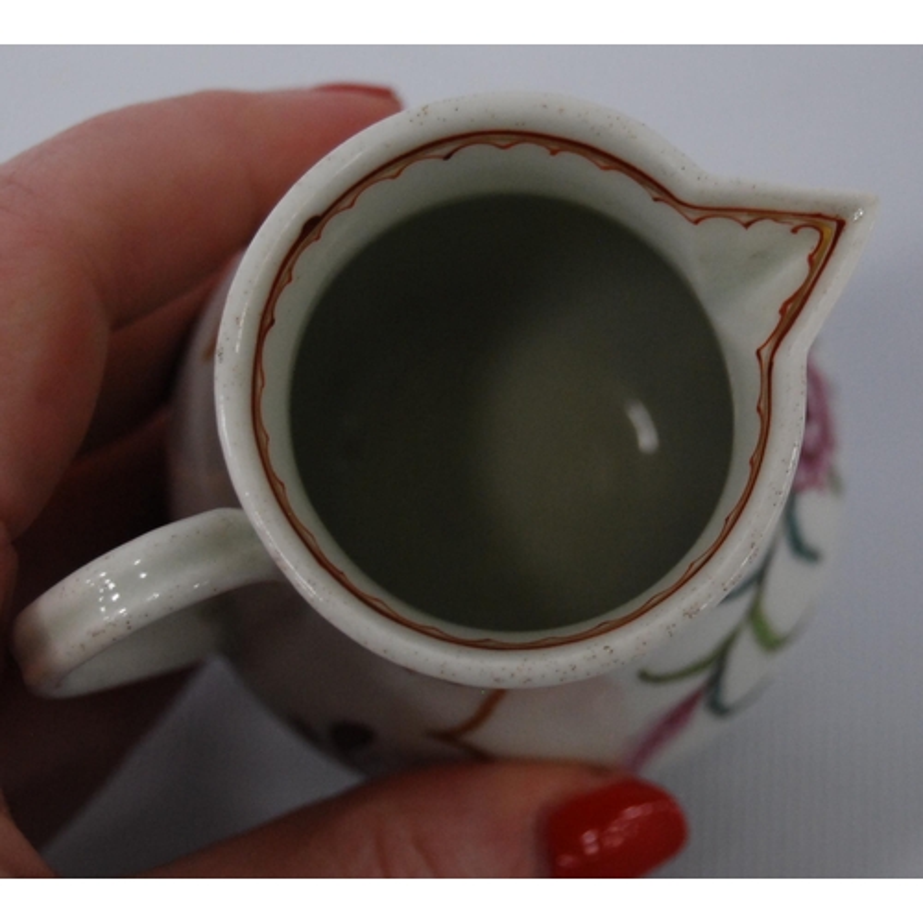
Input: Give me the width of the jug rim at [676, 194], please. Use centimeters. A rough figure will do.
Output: 5cm.
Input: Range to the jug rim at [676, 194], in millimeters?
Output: 151mm.
